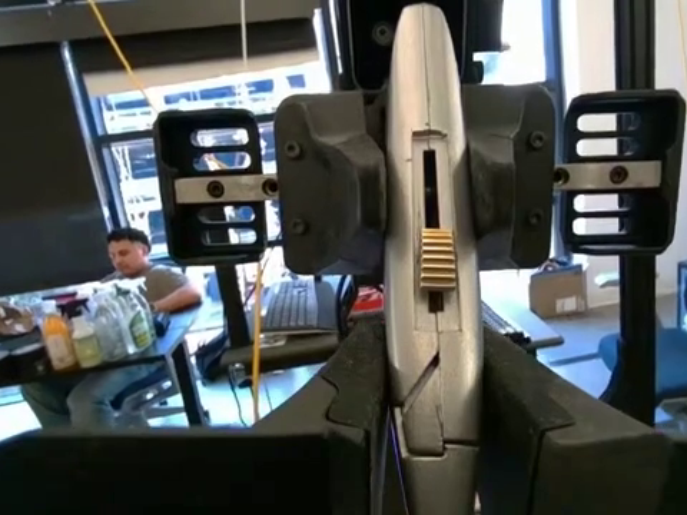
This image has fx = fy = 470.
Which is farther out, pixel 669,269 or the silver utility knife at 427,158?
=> Pixel 669,269.
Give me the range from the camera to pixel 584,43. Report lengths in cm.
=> 286 centimeters.
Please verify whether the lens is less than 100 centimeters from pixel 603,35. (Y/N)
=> N.
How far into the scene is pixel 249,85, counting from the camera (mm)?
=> 2959 millimeters.
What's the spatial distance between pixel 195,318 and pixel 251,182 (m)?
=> 2.28 meters.
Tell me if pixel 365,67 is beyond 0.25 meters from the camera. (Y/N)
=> N.
